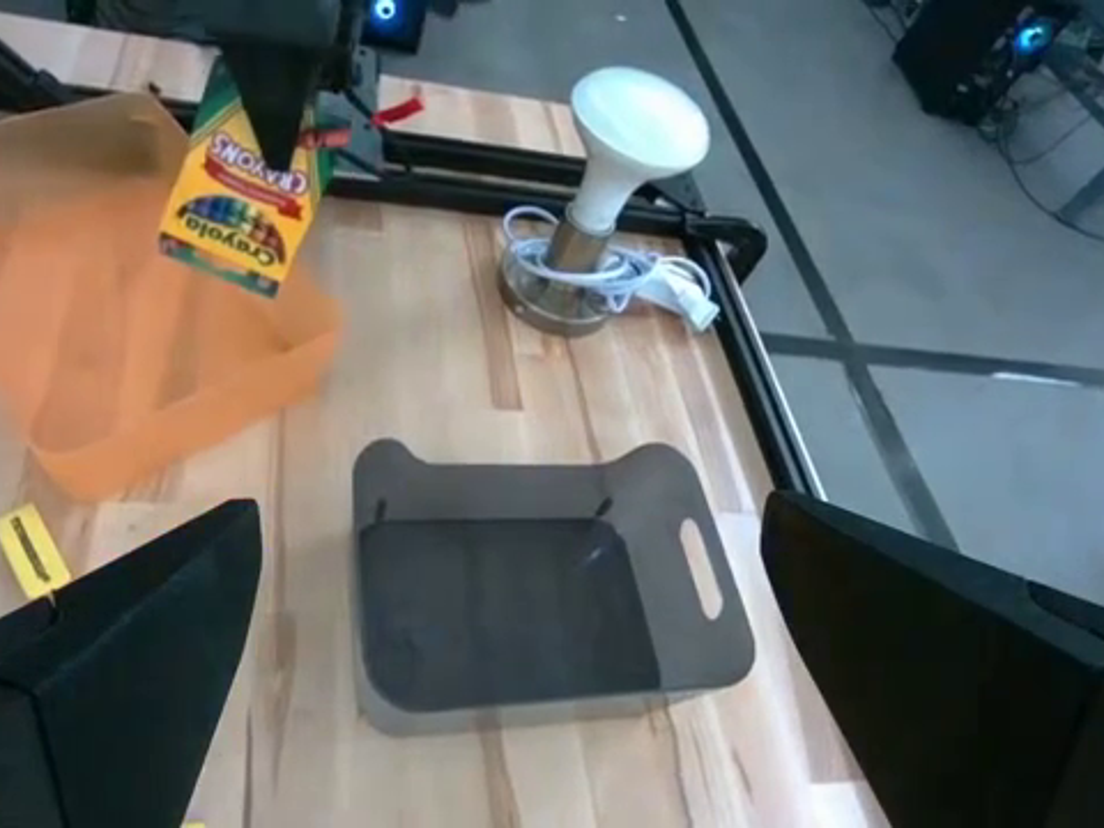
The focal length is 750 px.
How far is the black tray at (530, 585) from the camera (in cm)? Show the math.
Actual span ~ 20.7 cm
Opposite edges: (356, 588), (735, 580)
Span in pixels = sqrt((735 - 356)**2 + (588 - 580)**2) = 379 px
Distance from the camera = focal length * actual span / span in pixels = 750 * 20.7 / 379 = 41.0 cm
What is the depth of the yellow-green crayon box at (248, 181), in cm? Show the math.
Actual span ~ 6.8 cm
Opposite edges: (187, 157), (315, 208)
Span in pixels = sqrt((315 - 187)**2 + (208 - 157)**2) = 138 px
Distance from the camera = focal length * actual span / span in pixels = 750 * 6.8 / 138 = 37.0 cm
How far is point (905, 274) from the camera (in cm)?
228.7
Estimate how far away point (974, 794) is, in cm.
7.1
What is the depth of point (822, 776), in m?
0.426
